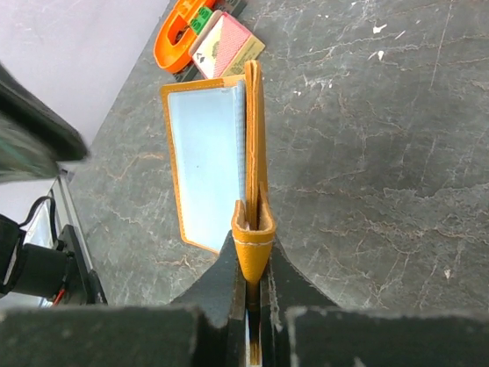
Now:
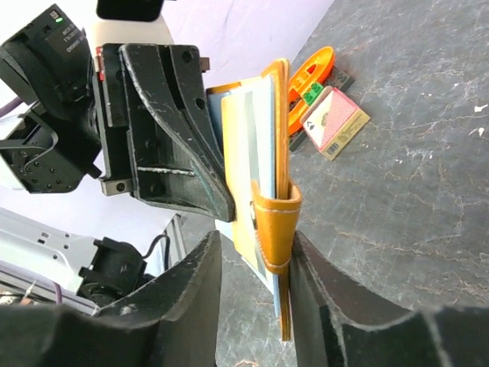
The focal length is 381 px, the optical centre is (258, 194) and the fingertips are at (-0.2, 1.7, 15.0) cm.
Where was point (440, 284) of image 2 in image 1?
[345, 225]
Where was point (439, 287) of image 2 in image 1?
[344, 228]
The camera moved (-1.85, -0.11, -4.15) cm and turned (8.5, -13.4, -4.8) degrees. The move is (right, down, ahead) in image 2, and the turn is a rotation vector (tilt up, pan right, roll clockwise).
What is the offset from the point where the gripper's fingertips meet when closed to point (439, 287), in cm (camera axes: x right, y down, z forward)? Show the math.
Same point in image 1: (344, 228)
Lens distortion: small
Without the rotation = (344, 228) rotated by (-8.5, 13.4, 4.8) degrees = (443, 304)
Disparity in y = 304 - 287 = 17 px
Pixels from centre = 304 - 194 = 110 px
Depth = (focal length · move down - pixels from centre · move ahead) / disparity = (381 · (-0.11) - 110 · (-4.15)) / 17 = (-41.91 - (-456.5)) / 17 = 414.59 / 17 = 24.4 cm
Right of the camera = (x - centre x) · depth / focal length = (439 - 258) · 24.4 / 381 = 11.6 cm
Down from the camera = (y - centre y) · depth / focal length = (287 - 194) · 24.4 / 381 = 6.0 cm
Offset = (right, down, depth) - fingertips = (11.6, 6.0, 24.4) - (-0.2, 1.7, 15.0) = (11.8, 4.3, 9.4) cm
Is that point where the fingertips would close? no
